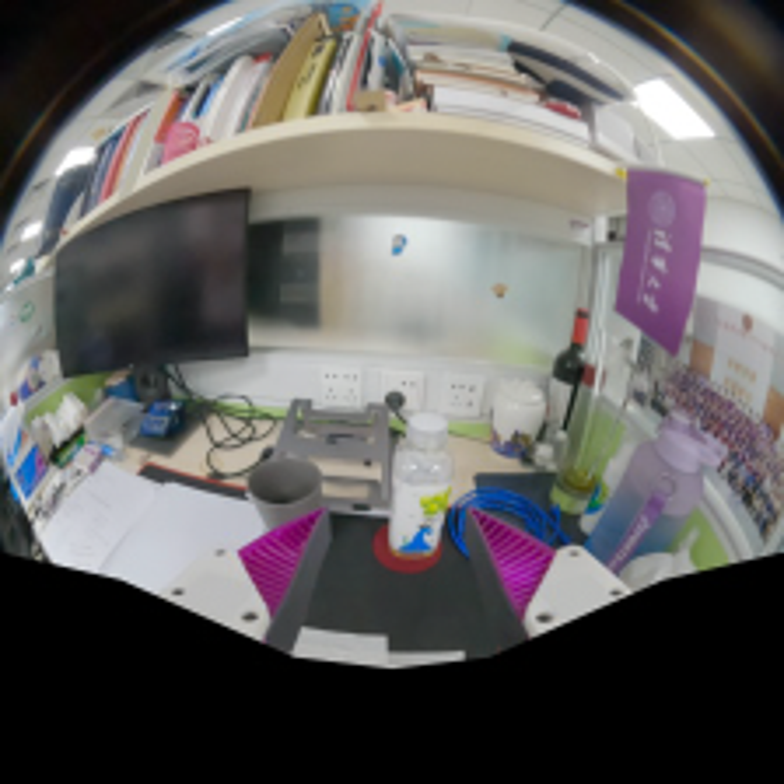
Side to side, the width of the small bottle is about 2 in.
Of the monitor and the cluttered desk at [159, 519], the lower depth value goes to the cluttered desk.
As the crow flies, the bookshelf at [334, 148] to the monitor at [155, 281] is 16 in.
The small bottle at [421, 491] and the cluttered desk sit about 15 in from each other.
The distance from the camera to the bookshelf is 11 in.
